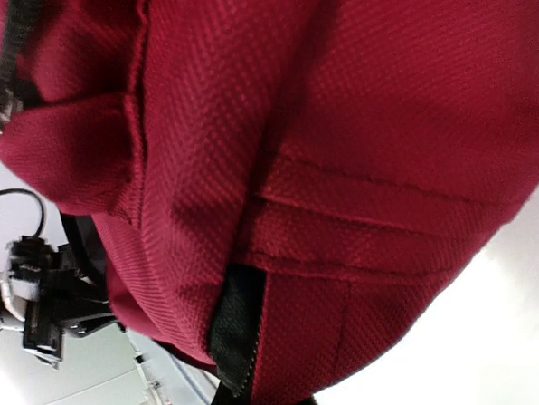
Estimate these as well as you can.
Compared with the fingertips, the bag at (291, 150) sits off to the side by 0.2 centimeters right.
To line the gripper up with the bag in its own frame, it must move 6.7 centimeters up.
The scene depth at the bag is 6.1 centimeters.
